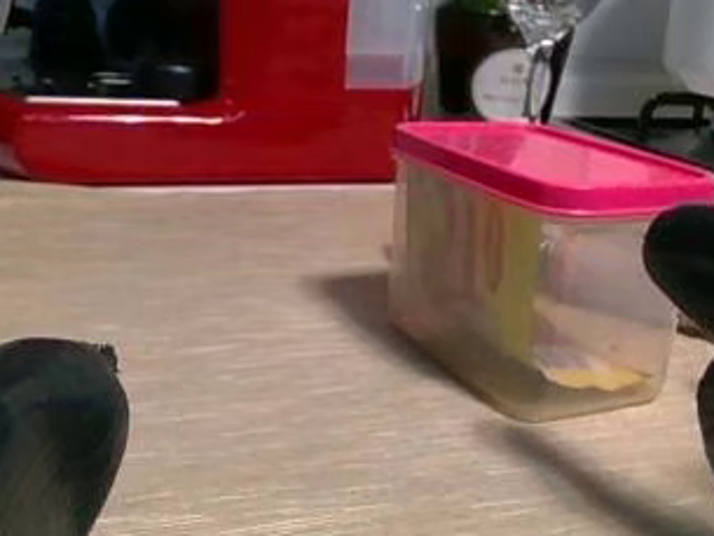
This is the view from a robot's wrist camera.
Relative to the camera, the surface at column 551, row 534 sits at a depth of 0.199 metres.
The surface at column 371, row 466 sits 0.221 metres from the camera.
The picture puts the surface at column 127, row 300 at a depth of 0.320 metres.
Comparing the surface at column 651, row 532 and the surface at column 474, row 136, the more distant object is the surface at column 474, row 136.
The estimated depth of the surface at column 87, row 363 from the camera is 0.093 metres.
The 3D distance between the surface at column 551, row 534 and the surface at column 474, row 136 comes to 0.137 metres.
